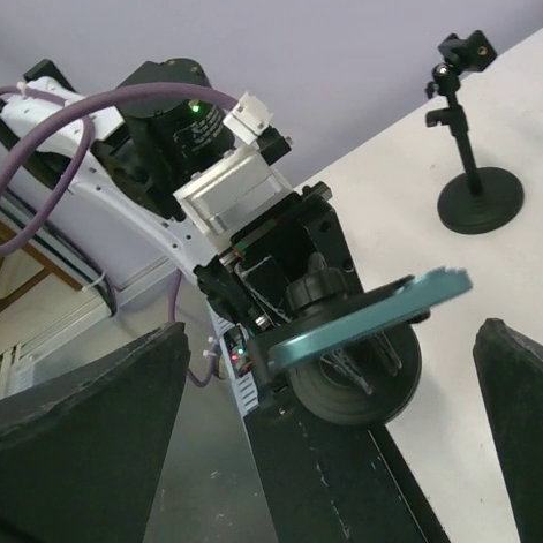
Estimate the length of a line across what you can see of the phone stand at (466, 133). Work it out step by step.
True size ≈ 23.3 cm
Edge pixels: (448, 36), (486, 232)
Size in pixels = √((486 - 448)² + (232 - 36)²) = 200 px
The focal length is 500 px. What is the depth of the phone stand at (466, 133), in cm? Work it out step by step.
Distance = focal length · true size / size in pixels = 500 · 23.3 / 200 = 58.2 cm
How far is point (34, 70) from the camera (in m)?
0.463
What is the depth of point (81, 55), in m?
0.670
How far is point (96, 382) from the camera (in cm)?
10.0
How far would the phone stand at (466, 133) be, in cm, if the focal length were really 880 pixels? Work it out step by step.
Distance = focal length · true size / size in pixels = 880 · 23.3 / 200 = 102.5 cm
